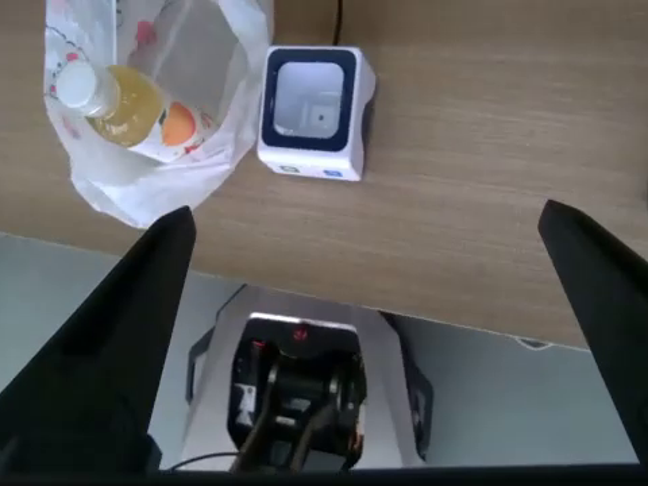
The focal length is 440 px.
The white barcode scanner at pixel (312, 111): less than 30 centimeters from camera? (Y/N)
N

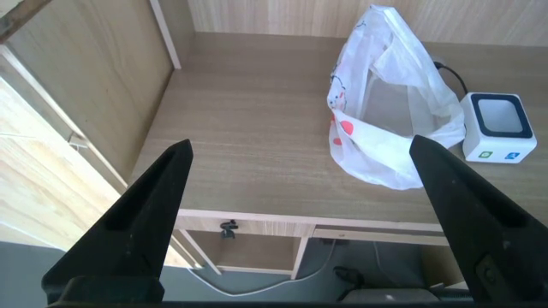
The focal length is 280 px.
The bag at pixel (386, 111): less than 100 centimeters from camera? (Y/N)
Y

